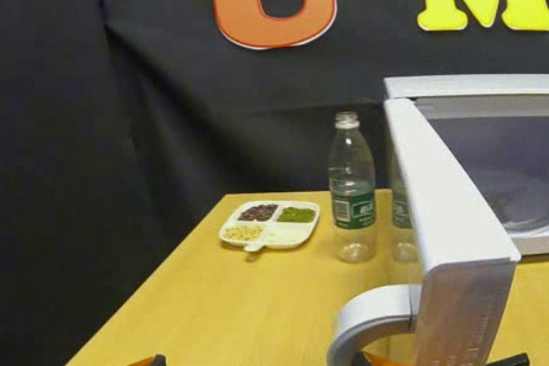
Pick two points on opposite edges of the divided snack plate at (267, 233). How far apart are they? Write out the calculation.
True size: about 14.9 cm
Edges: (222, 226), (314, 226)
Size in the image = 314 - 222 = 92 px
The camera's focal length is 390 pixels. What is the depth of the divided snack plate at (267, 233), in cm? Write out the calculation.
Distance from the camera = focal length * true size / size in the image = 390 * 14.9 / 92 = 63.2 cm
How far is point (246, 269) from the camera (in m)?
0.53
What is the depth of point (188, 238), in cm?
63.5
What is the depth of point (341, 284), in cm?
46.6
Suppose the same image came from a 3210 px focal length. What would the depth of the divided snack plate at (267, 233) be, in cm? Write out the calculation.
Distance from the camera = focal length * true size / size in the image = 3210 * 14.9 / 92 = 519.9 cm
